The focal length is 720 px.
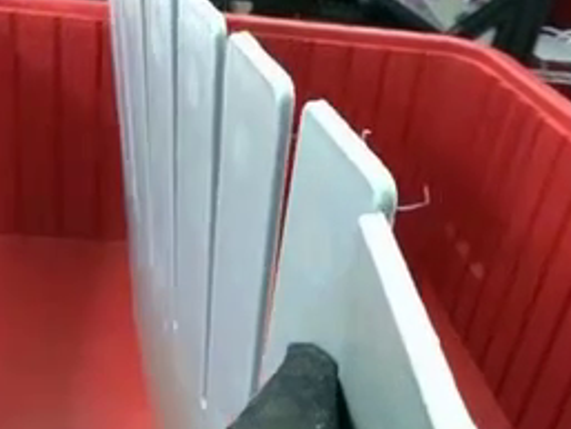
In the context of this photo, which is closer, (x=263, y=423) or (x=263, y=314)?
(x=263, y=423)

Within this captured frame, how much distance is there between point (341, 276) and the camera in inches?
3.77

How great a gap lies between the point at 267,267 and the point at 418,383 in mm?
60

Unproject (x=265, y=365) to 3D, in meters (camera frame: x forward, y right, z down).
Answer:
(0.132, -0.004, 0.028)

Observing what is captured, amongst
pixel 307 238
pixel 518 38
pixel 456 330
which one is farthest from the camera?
pixel 518 38

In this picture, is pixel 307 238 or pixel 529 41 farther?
pixel 529 41

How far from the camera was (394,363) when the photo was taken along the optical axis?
7.6 cm

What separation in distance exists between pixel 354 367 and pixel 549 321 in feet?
1.255

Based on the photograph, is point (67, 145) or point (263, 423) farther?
point (67, 145)

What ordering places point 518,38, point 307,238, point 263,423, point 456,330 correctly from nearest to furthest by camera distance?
point 263,423, point 307,238, point 456,330, point 518,38

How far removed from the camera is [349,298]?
0.092 meters

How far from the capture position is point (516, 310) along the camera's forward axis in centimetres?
46.9

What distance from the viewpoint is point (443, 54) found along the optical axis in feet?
1.801

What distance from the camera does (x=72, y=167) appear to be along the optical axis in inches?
21.45

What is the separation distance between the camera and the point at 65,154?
54.1 cm

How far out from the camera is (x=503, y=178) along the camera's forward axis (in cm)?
49.0

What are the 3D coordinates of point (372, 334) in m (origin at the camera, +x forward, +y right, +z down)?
(0.084, 0.010, 0.014)

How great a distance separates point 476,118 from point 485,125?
1.5 cm

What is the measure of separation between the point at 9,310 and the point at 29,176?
11.4 cm

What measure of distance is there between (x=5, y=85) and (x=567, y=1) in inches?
83.05

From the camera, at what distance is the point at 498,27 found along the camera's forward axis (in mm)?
718

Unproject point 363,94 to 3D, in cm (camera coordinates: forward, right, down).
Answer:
(55.9, 5.9, -9.2)

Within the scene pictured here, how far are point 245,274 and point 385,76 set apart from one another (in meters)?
0.445
